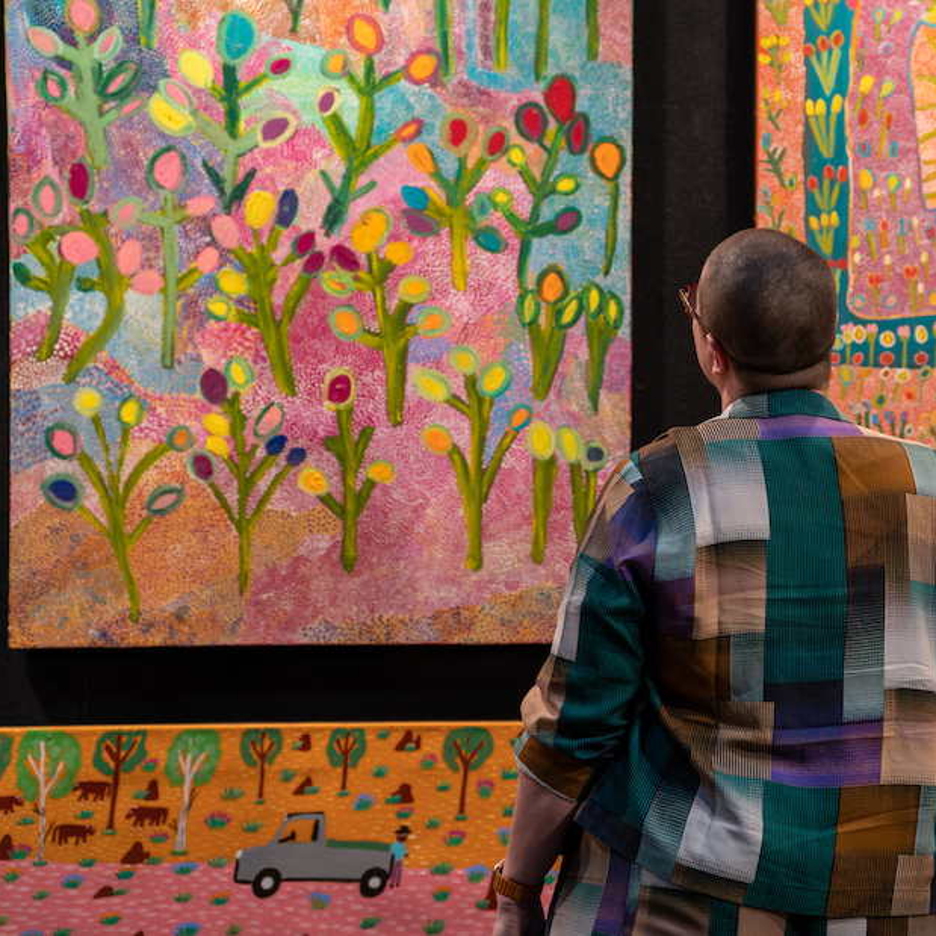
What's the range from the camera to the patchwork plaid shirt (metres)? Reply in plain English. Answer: It's about 1.58m away.
